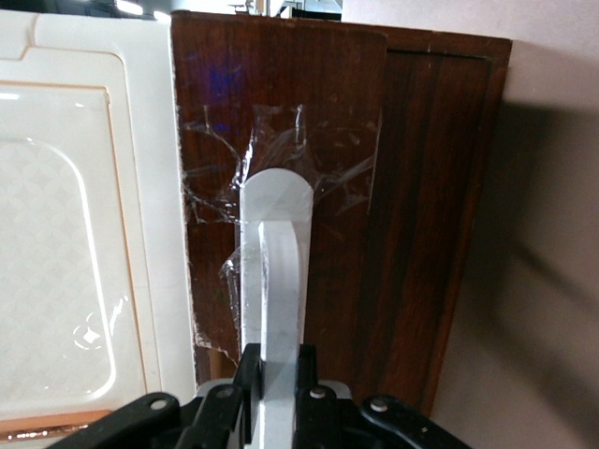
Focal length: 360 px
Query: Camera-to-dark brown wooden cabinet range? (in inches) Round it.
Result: The depth is 11 inches.
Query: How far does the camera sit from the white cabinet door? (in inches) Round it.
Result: That's 11 inches.
